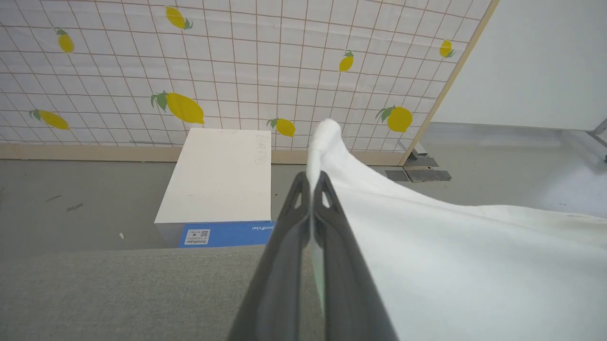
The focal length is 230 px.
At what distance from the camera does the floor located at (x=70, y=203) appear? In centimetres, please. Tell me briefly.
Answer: Approximately 59.9 cm.
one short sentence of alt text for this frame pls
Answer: A dark gripper pinches a white cloth, with a box and a lemon-patterned panel behind it.
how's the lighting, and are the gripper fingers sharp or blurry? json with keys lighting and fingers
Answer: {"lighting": "bright and even", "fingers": "blurry"}
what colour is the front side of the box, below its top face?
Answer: blue, with a white label
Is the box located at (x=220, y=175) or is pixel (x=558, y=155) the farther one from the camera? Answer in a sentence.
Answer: It's pixel (x=558, y=155).
